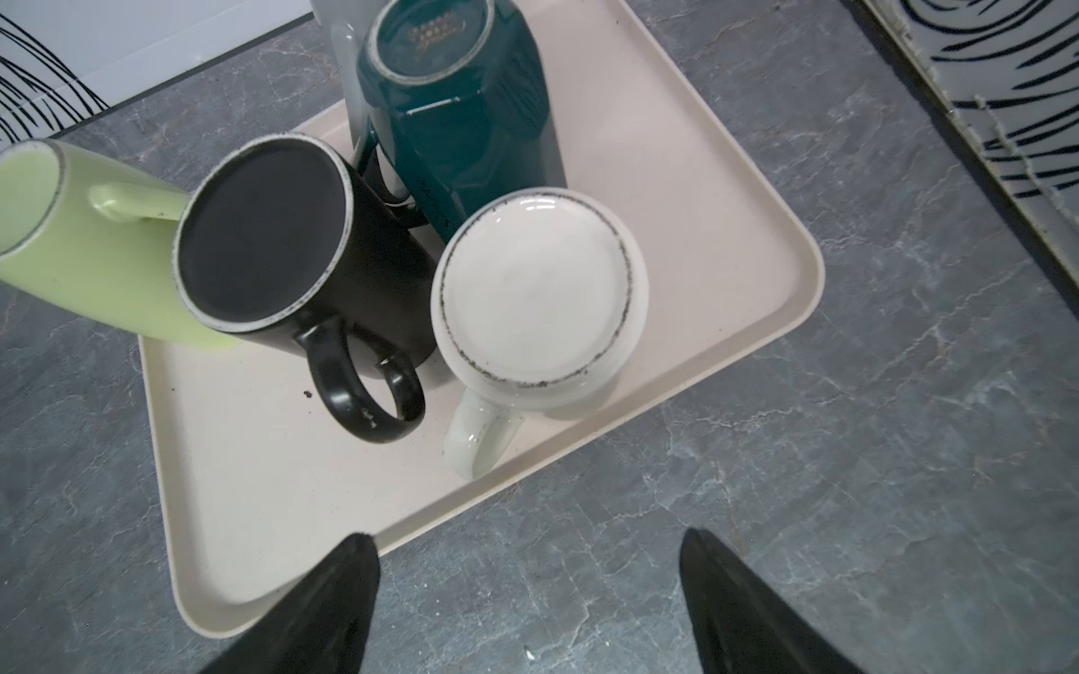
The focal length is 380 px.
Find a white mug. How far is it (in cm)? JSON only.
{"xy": [541, 279], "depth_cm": 13.6}
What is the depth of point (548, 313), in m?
0.133
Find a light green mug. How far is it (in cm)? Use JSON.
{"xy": [87, 216], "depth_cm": 16.4}
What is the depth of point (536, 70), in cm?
14.3
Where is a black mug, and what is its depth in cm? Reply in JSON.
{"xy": [301, 268], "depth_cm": 13.8}
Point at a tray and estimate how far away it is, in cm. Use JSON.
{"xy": [271, 483], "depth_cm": 22.3}
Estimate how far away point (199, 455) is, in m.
0.235
